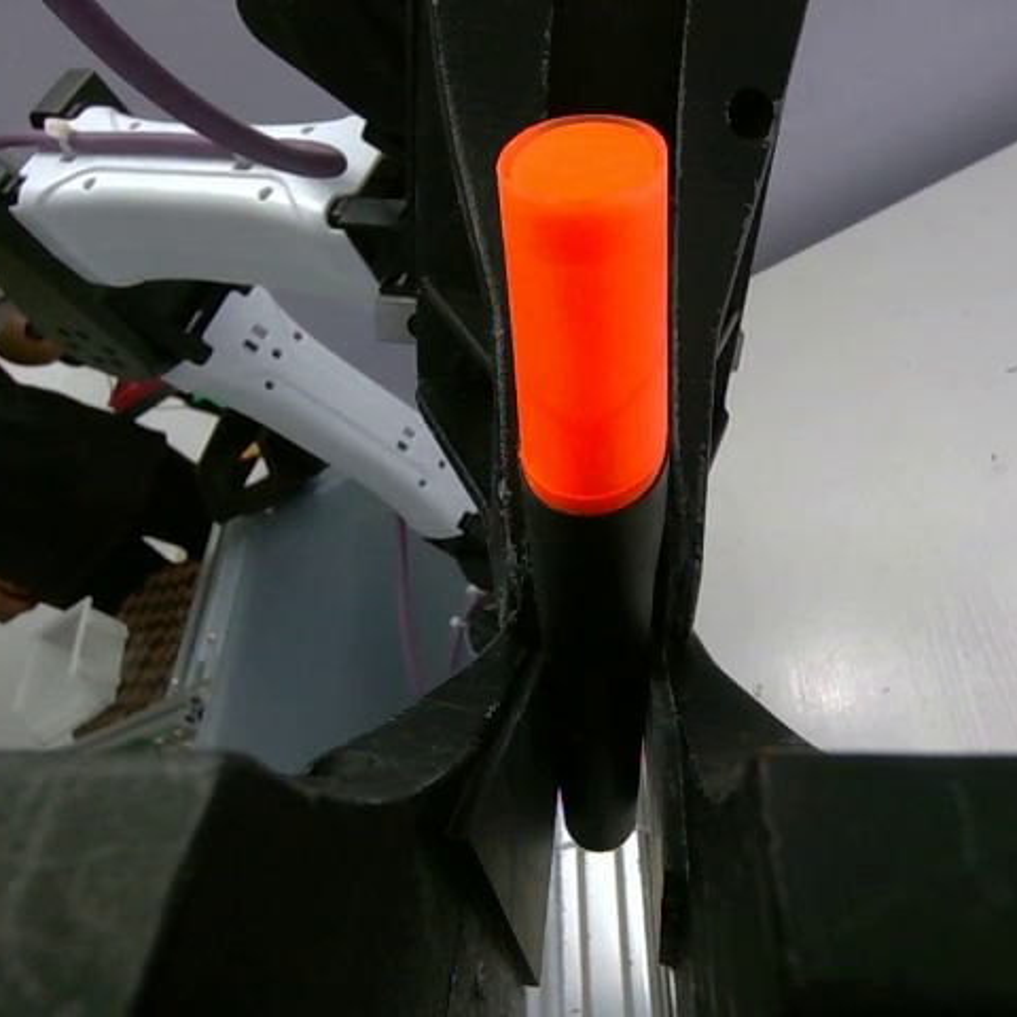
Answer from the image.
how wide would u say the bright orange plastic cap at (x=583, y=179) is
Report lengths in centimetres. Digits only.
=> 1.5
